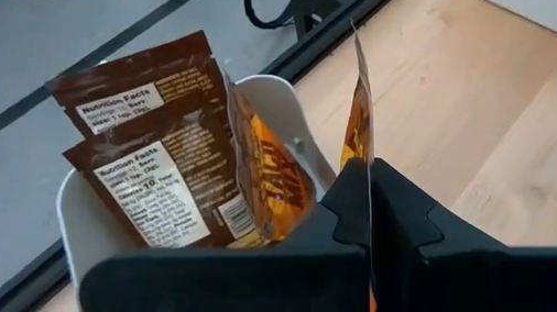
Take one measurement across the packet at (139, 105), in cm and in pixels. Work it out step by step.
True span ~ 7.7 cm
Edges: (76, 127), (221, 79)
Span in pixels = sqrt((221 - 76)**2 + (127 - 79)**2) = 153 px
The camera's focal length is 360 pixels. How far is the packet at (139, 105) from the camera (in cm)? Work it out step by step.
Distance from the camera = focal length * true span / span in pixels = 360 * 7.7 / 153 = 18.1 cm
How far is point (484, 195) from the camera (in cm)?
25.7
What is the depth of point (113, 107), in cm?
18.2
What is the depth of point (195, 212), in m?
0.204
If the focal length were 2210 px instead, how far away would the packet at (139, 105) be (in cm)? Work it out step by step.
Distance from the camera = focal length * true span / span in pixels = 2210 * 7.7 / 153 = 111.2 cm
